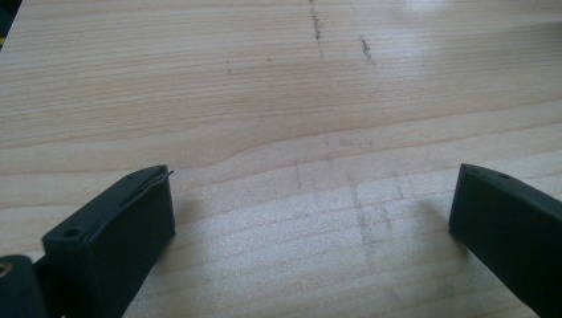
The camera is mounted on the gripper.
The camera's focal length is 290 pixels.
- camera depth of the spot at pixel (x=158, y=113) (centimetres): 13
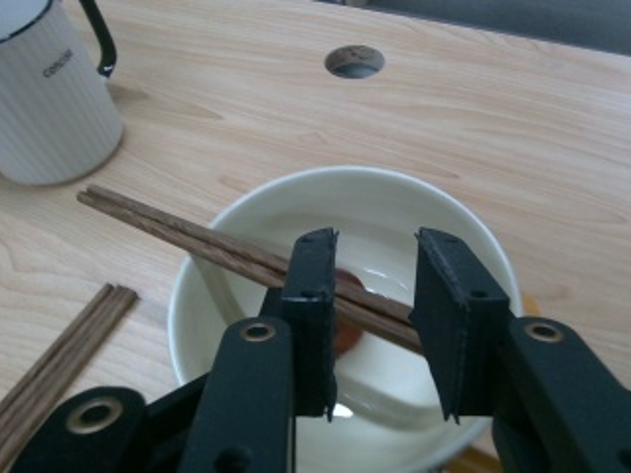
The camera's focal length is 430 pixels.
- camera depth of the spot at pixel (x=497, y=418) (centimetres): 7
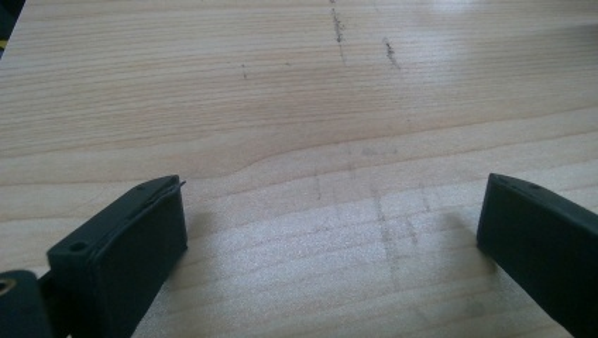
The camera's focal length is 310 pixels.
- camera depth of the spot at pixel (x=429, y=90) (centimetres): 13
